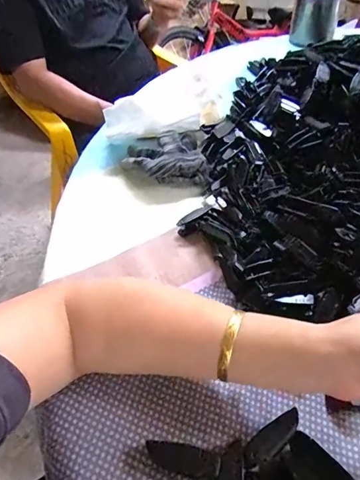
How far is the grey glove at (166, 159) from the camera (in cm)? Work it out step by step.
Opposite edges: (121, 162), (210, 171)
Physical span ≈ 11.4 cm
Span in pixels = sqrt((210 - 121)^2 + (171 - 162)^2) = 89 px
Focal length ≈ 390 px
Distance from the camera = focal length * physical span / span in pixels = 390 * 11.4 / 89 = 50.0 cm
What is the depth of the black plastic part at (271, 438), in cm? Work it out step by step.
Opposite edges: (244, 461), (298, 416)
Physical span ≈ 5.3 cm
Span in pixels = sqrt((298 - 244)^2 + (461 - 416)^2) = 70 px
Distance from the camera = focal length * physical span / span in pixels = 390 * 5.3 / 70 = 29.5 cm
